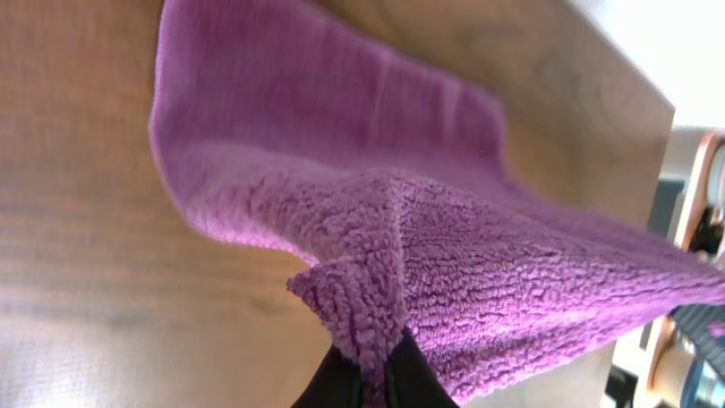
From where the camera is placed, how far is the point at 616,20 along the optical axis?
1.594ft

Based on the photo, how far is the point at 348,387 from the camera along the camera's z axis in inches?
2.41

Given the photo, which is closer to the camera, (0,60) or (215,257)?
(0,60)

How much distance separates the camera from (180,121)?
205 mm

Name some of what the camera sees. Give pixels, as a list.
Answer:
- cloth (453, 249)

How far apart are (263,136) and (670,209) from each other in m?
1.093

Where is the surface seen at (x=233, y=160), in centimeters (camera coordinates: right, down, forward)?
(-7.4, -2.5, 20.6)

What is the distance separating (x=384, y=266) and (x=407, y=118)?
234mm

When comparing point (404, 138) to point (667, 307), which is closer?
point (667, 307)

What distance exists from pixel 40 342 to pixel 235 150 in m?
0.139

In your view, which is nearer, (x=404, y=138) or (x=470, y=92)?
(x=404, y=138)

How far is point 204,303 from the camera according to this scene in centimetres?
23.3

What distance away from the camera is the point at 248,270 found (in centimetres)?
24.7

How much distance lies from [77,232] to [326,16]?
197 mm

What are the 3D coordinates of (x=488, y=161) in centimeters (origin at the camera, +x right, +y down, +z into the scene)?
(12.5, -4.4, 37.4)

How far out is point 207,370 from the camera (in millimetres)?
242

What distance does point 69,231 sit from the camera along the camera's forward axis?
0.605 feet

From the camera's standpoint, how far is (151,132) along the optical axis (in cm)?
19.8
